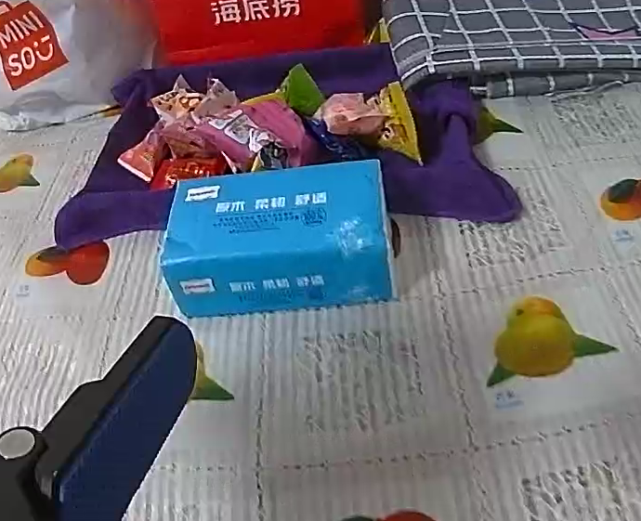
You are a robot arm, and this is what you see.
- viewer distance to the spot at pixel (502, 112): 51cm.
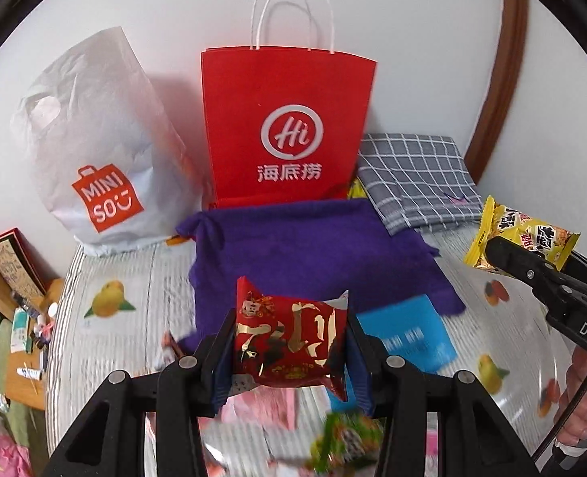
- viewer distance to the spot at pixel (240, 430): 19cm.
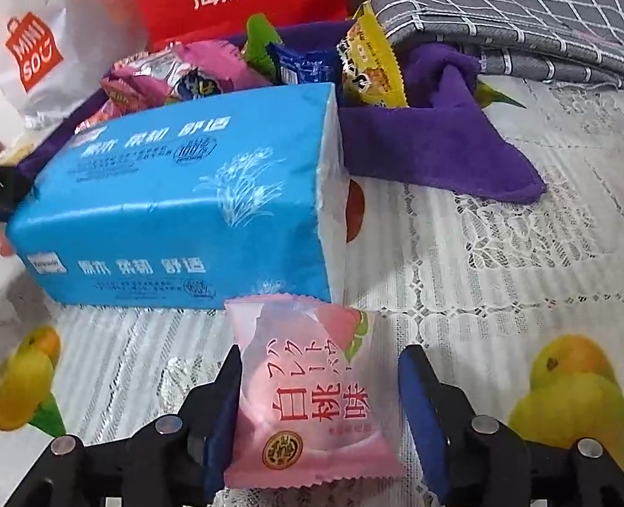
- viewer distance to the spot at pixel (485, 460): 6cm.
